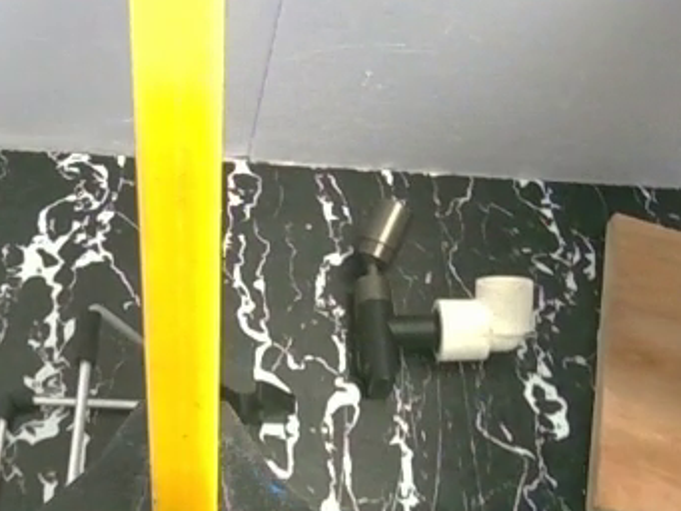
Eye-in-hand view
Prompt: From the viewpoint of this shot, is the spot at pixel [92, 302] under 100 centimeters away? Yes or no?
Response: yes

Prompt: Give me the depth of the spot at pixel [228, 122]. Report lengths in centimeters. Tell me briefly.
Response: Looking through the camera, the spot at pixel [228, 122] is about 58.2 centimeters away.

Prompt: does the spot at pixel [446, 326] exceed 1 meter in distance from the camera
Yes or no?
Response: no

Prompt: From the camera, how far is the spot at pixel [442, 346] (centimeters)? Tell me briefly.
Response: The estimated depth of the spot at pixel [442, 346] from the camera is 53.4 centimeters.

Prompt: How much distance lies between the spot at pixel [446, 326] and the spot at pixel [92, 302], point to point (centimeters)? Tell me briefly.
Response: From the spot at pixel [446, 326] to the spot at pixel [92, 302] it is 21.7 centimeters.

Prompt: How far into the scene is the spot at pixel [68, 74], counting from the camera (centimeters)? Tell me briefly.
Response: Looking through the camera, the spot at pixel [68, 74] is about 53.5 centimeters away.

